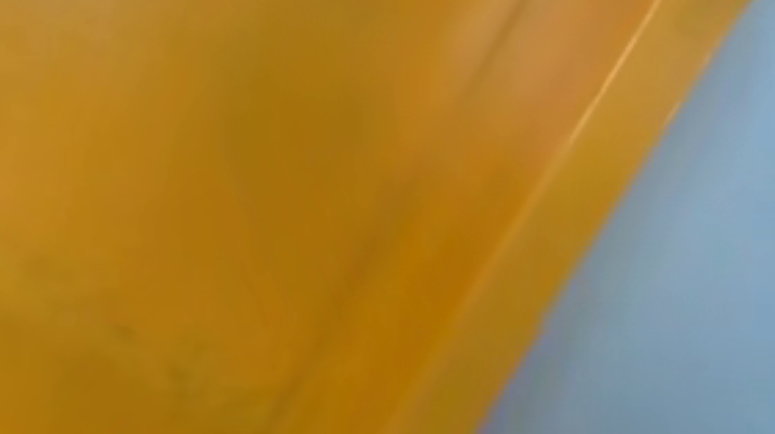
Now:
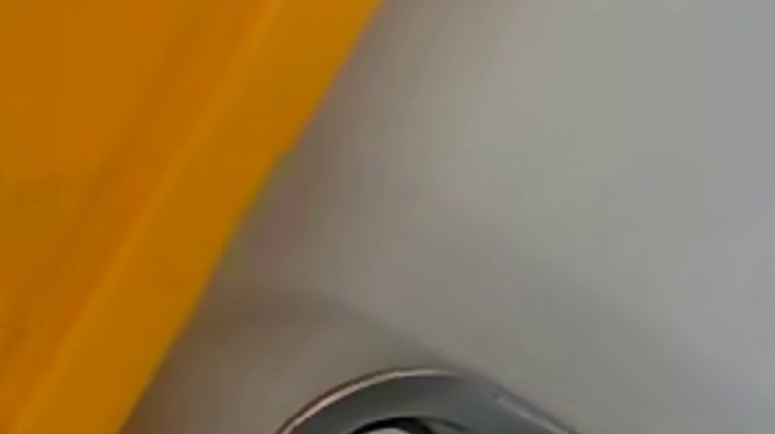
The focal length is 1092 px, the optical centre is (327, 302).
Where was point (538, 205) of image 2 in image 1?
[691, 396]
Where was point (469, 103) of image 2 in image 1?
[625, 308]
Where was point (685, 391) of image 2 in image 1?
out of view
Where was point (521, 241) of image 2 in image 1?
[676, 429]
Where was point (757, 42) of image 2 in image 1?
out of view
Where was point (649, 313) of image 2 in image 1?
out of view
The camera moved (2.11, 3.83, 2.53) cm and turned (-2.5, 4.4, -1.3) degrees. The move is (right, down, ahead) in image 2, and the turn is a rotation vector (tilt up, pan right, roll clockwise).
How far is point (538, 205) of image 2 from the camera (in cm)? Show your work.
Same point in image 1: (691, 396)
Lens distortion: small
Corrected for the turn = (691, 396) rotated by (2.5, -4.4, 1.3) degrees = (597, 354)
Shift in y = 354 - 205 = 149 px
Pixels from centre = 354 - 302 = 52 px
Depth = (focal length * move down - pixels from centre * move ahead) / shift = (1092 * 3.83 - 52 * 2.53) / 149 = (4182.36 - 131.56) / 149 = 4050.8 / 149 = 27.2 cm
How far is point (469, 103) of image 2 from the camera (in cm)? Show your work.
Same point in image 1: (625, 308)
Lens distortion: small
Corrected for the turn = (625, 308) rotated by (2.5, -4.4, 1.3) degrees = (537, 266)
Shift in y = 266 - 103 = 163 px
Pixels from centre = 266 - 302 = -36 px
Depth = (focal length * move down - pixels from centre * move ahead) / shift = (1092 * 3.83 - (-36) * 2.53) / 163 = (4182.36 - (-91.08)) / 163 = 4273.44 / 163 = 26.2 cm
